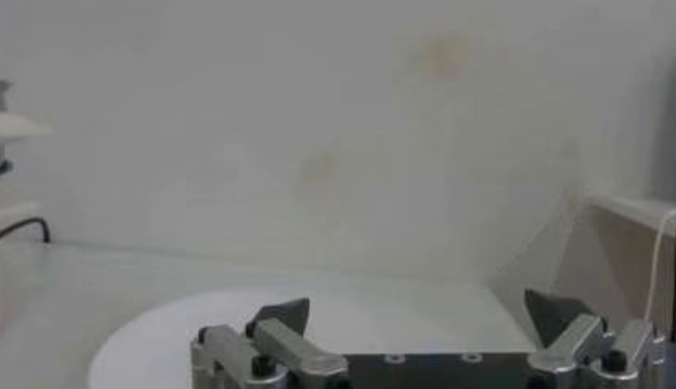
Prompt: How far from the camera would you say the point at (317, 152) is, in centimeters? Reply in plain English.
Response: The estimated depth of the point at (317, 152) from the camera is 76.0 cm.

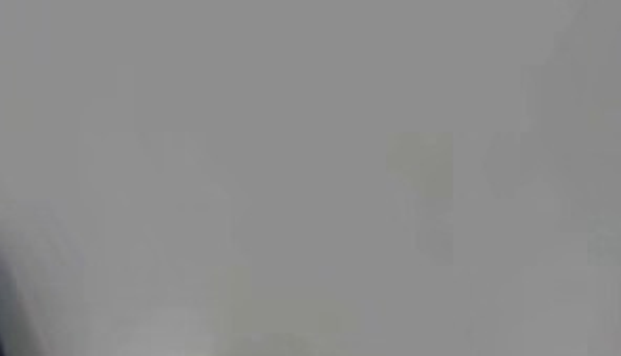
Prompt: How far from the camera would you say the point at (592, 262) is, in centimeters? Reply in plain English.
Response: The estimated depth of the point at (592, 262) from the camera is 67.6 cm.

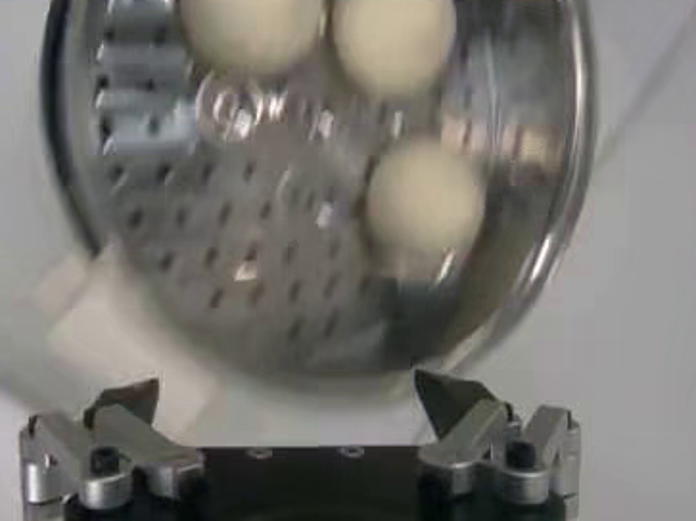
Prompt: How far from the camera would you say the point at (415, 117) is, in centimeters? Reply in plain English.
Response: The estimated depth of the point at (415, 117) from the camera is 39.9 cm.

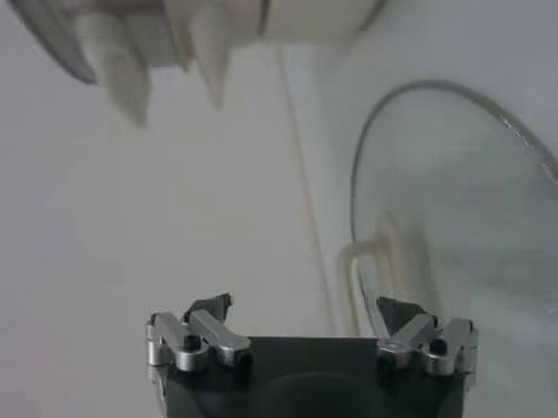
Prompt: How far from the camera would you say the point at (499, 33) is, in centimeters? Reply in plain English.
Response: The estimated depth of the point at (499, 33) from the camera is 17.1 cm.

